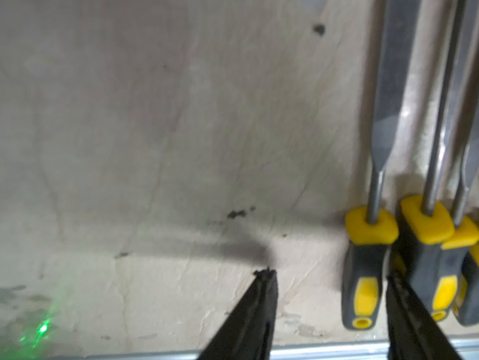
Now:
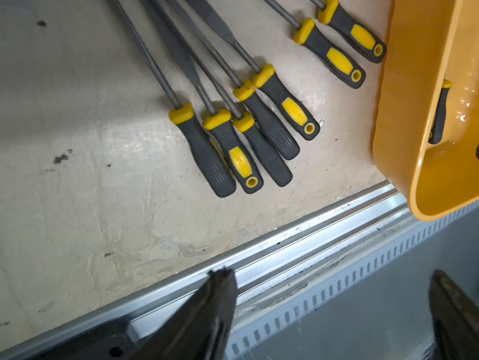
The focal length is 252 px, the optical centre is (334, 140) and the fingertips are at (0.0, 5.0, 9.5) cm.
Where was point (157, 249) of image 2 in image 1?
[278, 322]
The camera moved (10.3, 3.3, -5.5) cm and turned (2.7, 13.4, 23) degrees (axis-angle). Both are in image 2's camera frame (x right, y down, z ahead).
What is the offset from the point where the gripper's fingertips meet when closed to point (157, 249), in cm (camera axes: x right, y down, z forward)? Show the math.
Same point in image 1: (278, 322)
Lens distortion: small
With the camera's turn undone = (278, 322) rotated by (-2.7, -13.4, -23) degrees = (298, 370)
Disparity in x = 298 - 157 = 141 px
Pixels from centre = 298 - 334 = -36 px
Depth = (focal length × move right - pixels from centre × move ahead) / disparity = (252 × 10.3 - (-36) × (-5.5)) / 141 = (2595.6 - 198) / 141 = 2397.6 / 141 = 17.0 cm
Right of the camera ≈ -11.9 cm
Down from the camera ≈ 6.8 cm
Offset = (right, down, depth) - fingertips = (-11.9, 6.8, 17.0) - (0.0, 5.0, 9.5) = (-11.9, 1.8, 7.5) cm
Between the fingers? no
